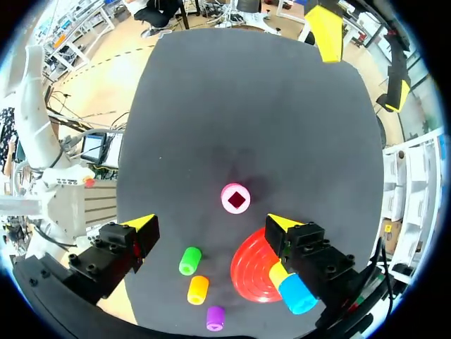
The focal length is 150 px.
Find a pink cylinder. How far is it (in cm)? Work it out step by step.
Pixel: (235, 197)
Opposite edges: (224, 187), (246, 209)
Size in pixels = √((246 - 224)² + (209 - 187)²) = 31 px
Actual size ≈ 3.9 cm
Distance from the camera = focal length × actual size / size in pixels = 150 × 3.9 / 31 = 18.9 cm
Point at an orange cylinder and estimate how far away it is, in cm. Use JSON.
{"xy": [198, 289], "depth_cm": 17.4}
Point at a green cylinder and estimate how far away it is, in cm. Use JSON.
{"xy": [192, 257], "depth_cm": 18.8}
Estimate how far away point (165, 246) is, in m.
0.22
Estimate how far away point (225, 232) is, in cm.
22.1
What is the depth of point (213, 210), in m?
0.23
